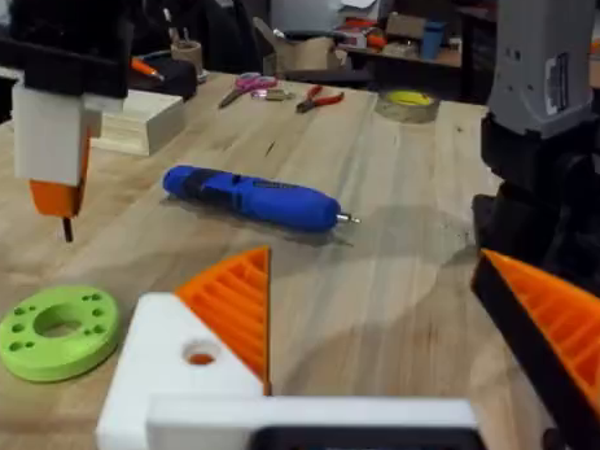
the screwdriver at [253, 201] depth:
499 mm
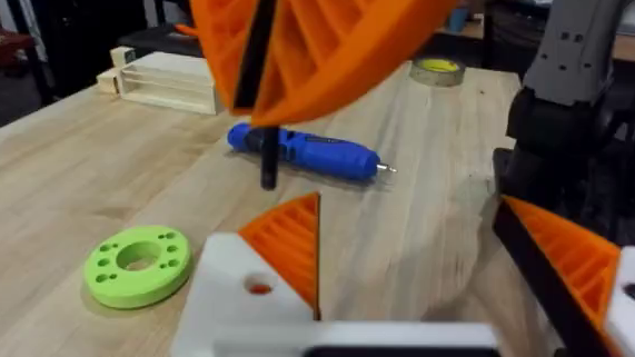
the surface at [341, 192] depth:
487 mm
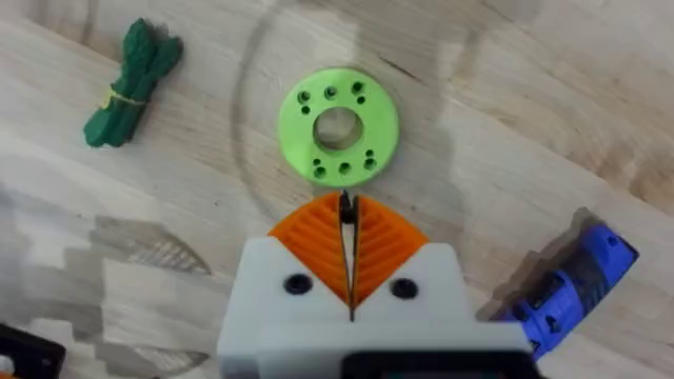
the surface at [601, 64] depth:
281 mm
